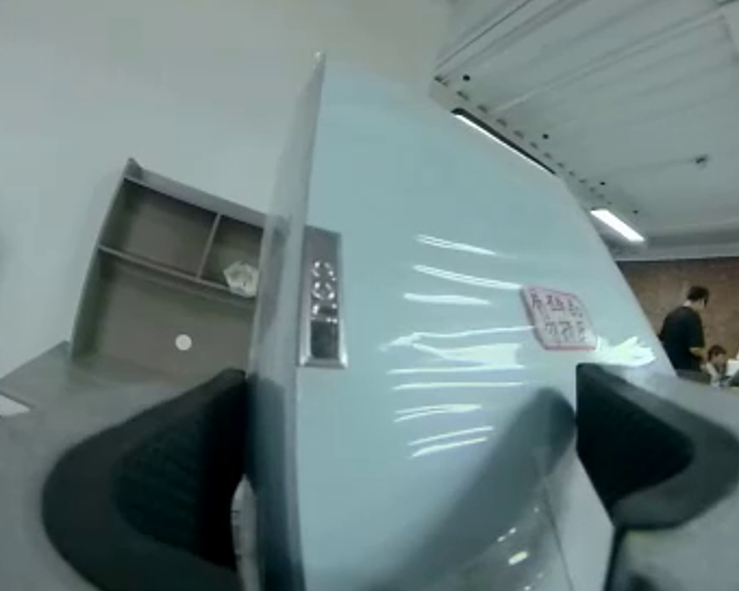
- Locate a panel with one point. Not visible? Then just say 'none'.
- column 422, row 385
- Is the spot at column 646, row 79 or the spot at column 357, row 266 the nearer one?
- The spot at column 357, row 266
